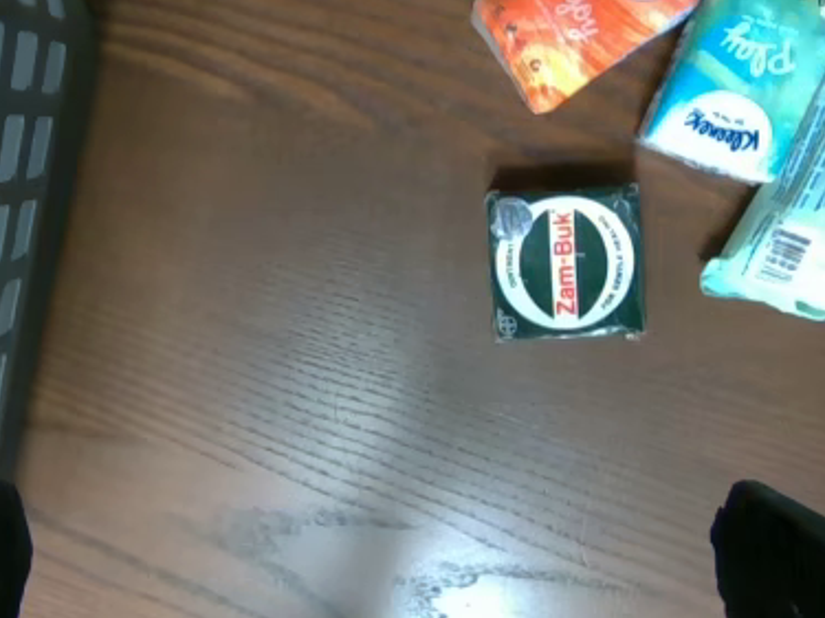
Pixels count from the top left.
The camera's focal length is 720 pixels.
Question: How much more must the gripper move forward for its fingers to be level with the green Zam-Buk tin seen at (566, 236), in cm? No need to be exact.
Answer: 20 centimetres

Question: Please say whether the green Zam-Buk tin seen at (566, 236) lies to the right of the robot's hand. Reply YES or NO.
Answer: YES

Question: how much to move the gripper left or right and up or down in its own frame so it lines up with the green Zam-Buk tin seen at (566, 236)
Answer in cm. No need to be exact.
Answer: right by 8 centimetres, then down by 4 centimetres

